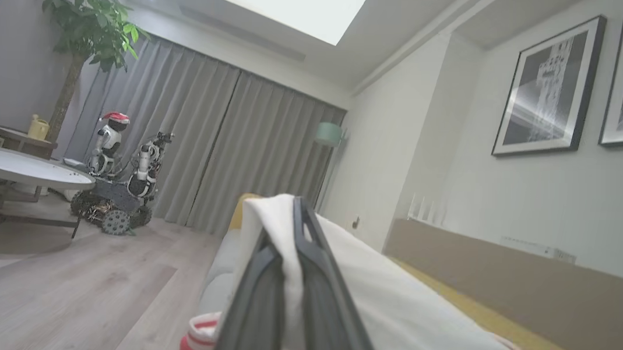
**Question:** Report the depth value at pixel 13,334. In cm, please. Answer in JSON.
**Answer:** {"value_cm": 86.2}

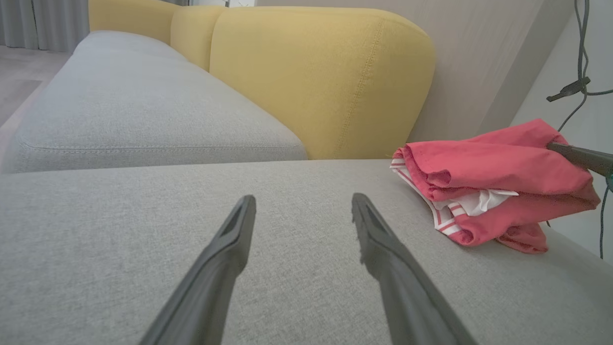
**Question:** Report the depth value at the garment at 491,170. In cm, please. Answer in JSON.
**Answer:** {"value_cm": 27.5}

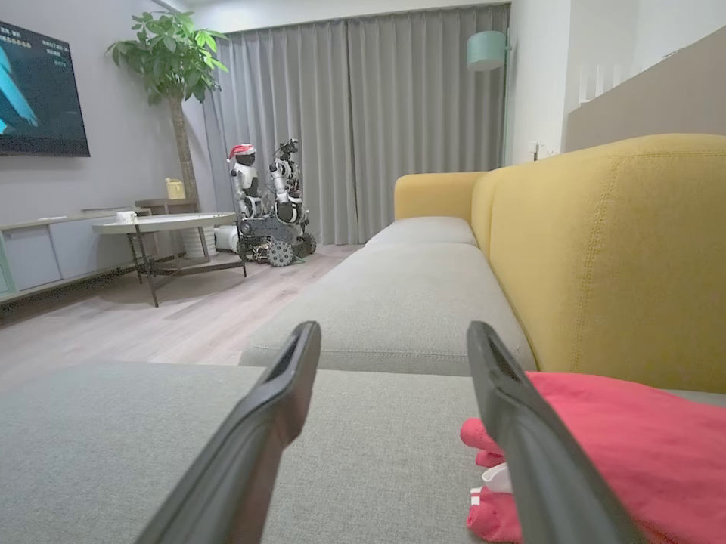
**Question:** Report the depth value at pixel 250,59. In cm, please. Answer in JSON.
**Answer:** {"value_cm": 374.4}

